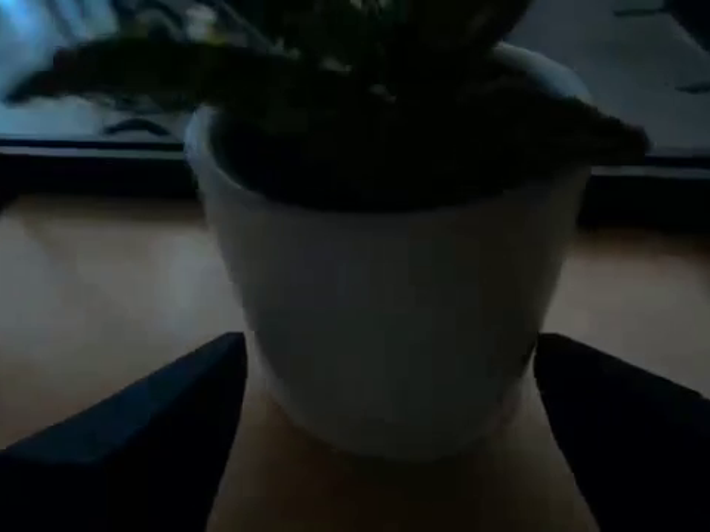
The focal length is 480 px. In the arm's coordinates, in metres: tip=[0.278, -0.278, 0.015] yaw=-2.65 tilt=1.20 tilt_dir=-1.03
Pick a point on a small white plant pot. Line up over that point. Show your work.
Small white plant pot: at (389, 281)
Going straight down, the gripper lands at: (386, 348)
Gap right in the picture ≈ 0.001 m
Gap up in the picture ≈ -0.015 m (measured parallel to the ground, though from here the point appears above the landing spot)
Picture right, in the arm's axes = (cos(yaw), sin(yaw)) = (cos(-2.65), sin(-2.65)) = (-0.882, -0.472)
Picture up, in the arm's axes = (-sin(yaw), cos(yaw)) = (0.472, -0.882)
Move = gap right × picture right + gap up × picture up = 0.001 × (-0.882, -0.472) + (-0.015) × (0.472, -0.882) = (-0.008, 0.013) m
New position = tip + move = (0.278, -0.278) + (-0.008, 0.013) = (0.270, -0.265) m
Length of the move = √((-0.008)² + 0.013²) = 0.015 m
Lined up to begin with (within 0.02 m)? 0.015 < 0.02, so yes
